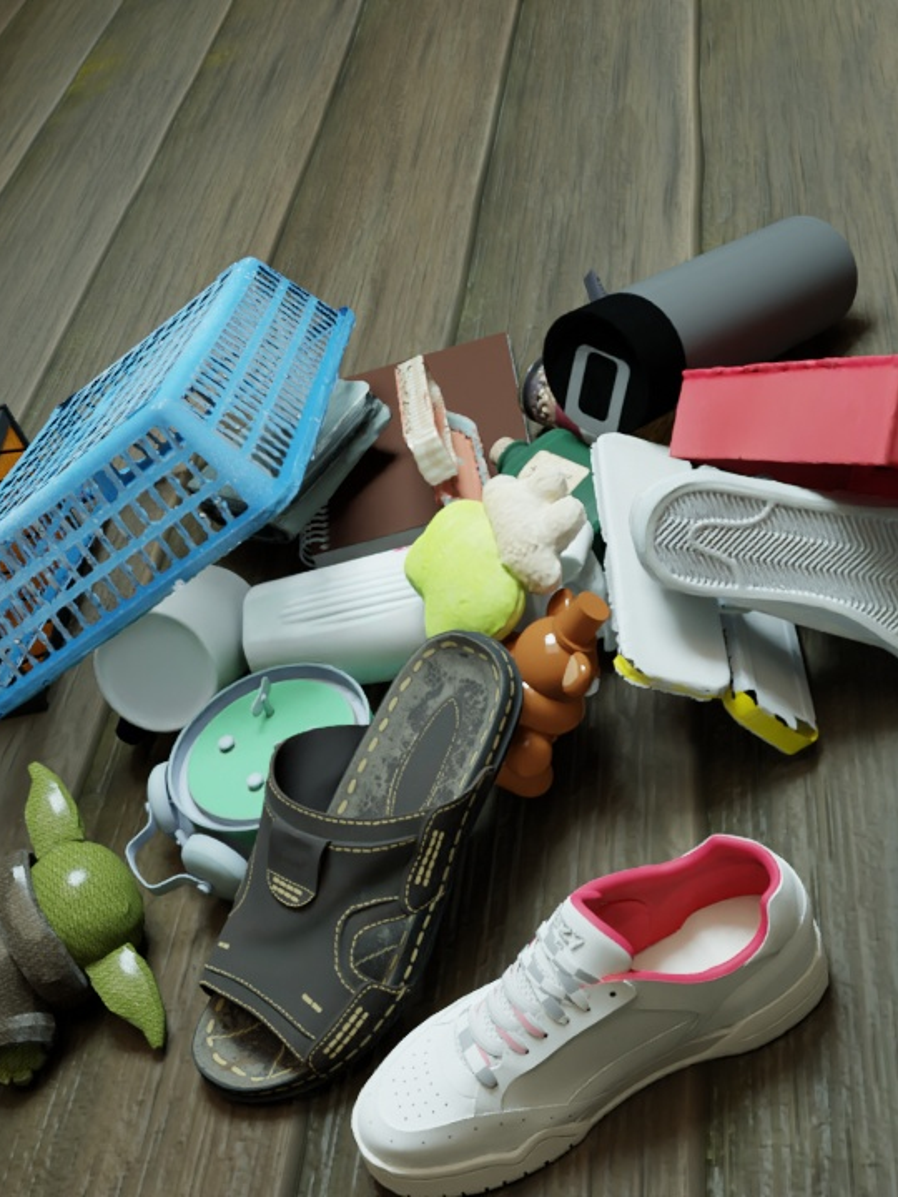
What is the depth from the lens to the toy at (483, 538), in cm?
83.1
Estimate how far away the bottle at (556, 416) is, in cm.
104.8
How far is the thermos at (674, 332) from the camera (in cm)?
98.9
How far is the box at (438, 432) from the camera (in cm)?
99.6
